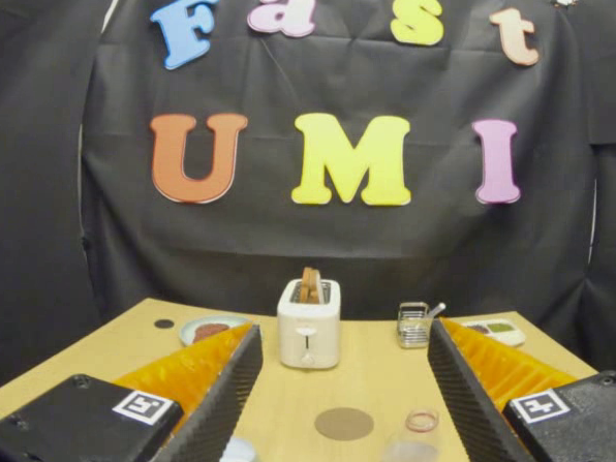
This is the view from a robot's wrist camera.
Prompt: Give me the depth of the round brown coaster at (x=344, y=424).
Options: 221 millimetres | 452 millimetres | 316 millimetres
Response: 452 millimetres

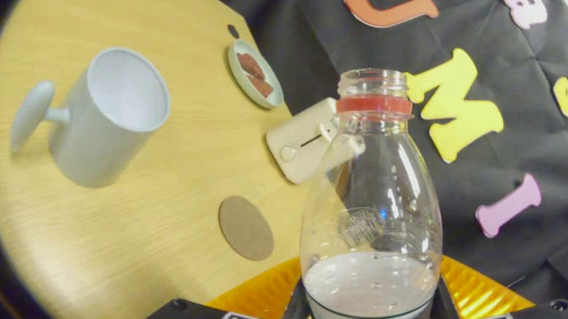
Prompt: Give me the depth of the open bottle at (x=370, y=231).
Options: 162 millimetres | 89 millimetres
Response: 89 millimetres

